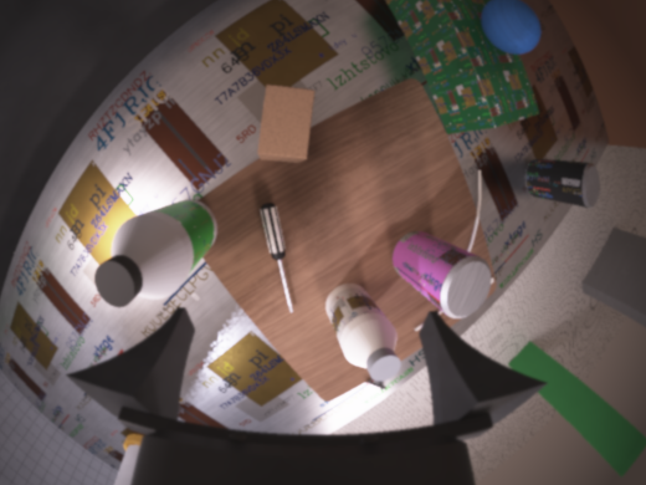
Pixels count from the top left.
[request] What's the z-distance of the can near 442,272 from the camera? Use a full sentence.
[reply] Judging by eye, the can near 442,272 is 24.1 centimeters from the camera.
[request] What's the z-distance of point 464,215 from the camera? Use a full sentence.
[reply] Judging by eye, point 464,215 is 35.7 centimeters from the camera.
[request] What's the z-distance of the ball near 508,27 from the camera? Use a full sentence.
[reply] Judging by eye, the ball near 508,27 is 16.4 centimeters from the camera.
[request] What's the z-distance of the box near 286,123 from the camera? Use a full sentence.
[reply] Judging by eye, the box near 286,123 is 21.1 centimeters from the camera.
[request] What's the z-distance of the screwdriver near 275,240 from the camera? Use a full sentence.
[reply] Judging by eye, the screwdriver near 275,240 is 30.0 centimeters from the camera.
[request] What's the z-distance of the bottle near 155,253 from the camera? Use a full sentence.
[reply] Judging by eye, the bottle near 155,253 is 15.9 centimeters from the camera.
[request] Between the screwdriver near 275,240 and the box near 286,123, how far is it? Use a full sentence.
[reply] The distance separating the box near 286,123 and the screwdriver near 275,240 is roughly 13.2 centimeters.
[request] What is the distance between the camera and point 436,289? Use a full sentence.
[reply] Point 436,289 is at a depth of 24.5 centimeters.
